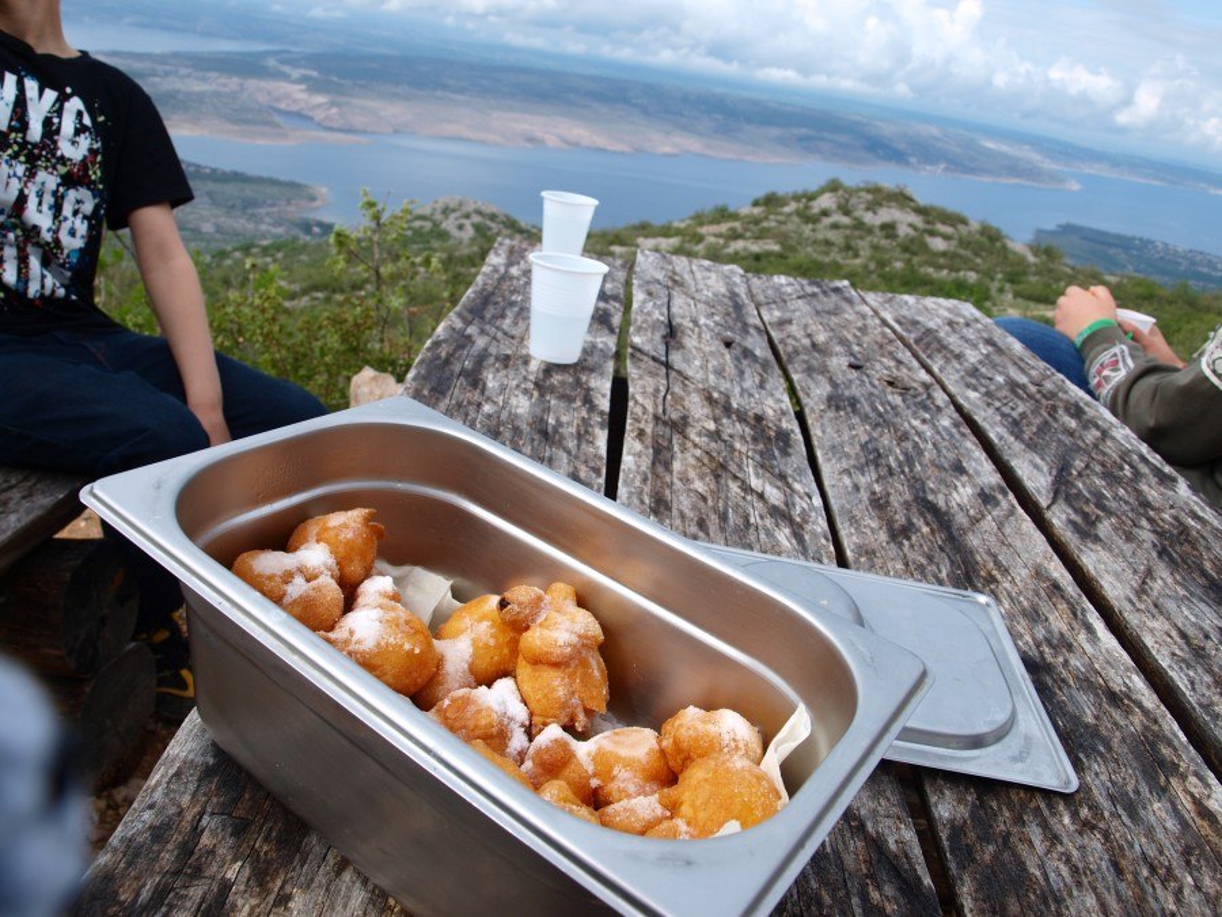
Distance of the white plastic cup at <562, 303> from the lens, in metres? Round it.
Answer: About 0.83 m from the camera.
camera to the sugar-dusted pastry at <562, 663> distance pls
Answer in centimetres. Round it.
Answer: 46 cm from the camera.
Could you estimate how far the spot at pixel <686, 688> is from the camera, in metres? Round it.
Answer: The camera is 0.48 m from the spot at pixel <686, 688>.
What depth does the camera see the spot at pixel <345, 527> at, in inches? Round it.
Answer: Roughly 19 in from the viewpoint.
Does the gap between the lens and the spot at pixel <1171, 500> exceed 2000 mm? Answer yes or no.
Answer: no
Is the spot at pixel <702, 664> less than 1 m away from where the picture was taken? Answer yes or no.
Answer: yes
